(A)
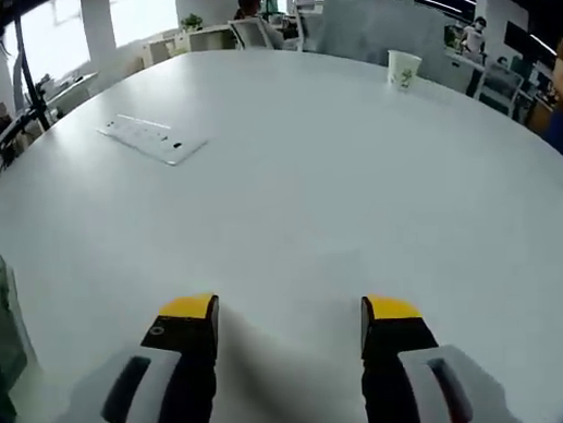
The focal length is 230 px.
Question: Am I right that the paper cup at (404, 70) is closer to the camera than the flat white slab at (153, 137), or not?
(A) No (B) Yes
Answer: (A) No

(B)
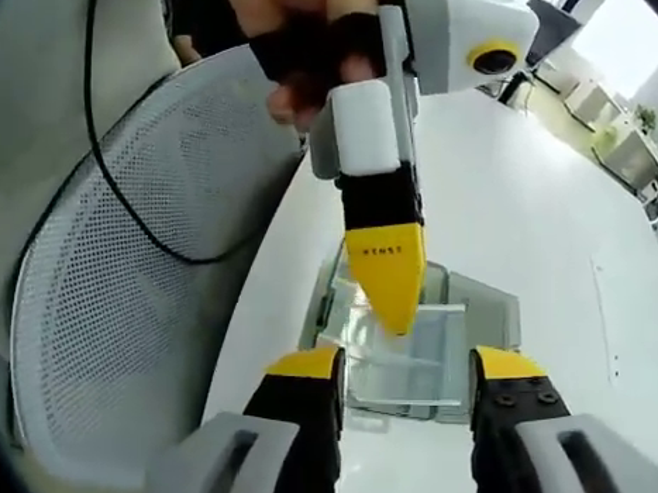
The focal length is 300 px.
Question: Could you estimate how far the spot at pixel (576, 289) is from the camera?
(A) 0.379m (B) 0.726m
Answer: (A) 0.379m

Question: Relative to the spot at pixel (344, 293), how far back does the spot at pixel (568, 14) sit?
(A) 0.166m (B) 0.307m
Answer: (A) 0.166m

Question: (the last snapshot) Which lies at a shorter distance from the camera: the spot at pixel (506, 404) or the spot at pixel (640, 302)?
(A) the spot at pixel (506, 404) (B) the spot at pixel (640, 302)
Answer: (A) the spot at pixel (506, 404)

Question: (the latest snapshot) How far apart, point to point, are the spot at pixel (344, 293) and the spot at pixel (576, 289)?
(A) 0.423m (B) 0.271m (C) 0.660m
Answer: (A) 0.423m

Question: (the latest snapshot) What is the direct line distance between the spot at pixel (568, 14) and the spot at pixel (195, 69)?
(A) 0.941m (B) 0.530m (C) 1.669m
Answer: (A) 0.941m

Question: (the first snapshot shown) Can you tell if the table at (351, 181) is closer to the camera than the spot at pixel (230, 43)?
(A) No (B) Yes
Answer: (B) Yes

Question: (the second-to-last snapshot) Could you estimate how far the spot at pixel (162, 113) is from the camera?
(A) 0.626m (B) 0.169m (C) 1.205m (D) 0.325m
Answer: (D) 0.325m

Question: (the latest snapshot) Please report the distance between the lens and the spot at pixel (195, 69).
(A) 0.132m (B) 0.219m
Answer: (B) 0.219m

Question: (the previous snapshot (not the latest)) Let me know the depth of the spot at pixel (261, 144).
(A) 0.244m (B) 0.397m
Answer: (A) 0.244m

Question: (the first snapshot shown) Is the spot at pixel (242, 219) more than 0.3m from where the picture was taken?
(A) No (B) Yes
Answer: (A) No

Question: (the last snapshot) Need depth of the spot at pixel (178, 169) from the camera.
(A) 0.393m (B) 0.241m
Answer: (B) 0.241m

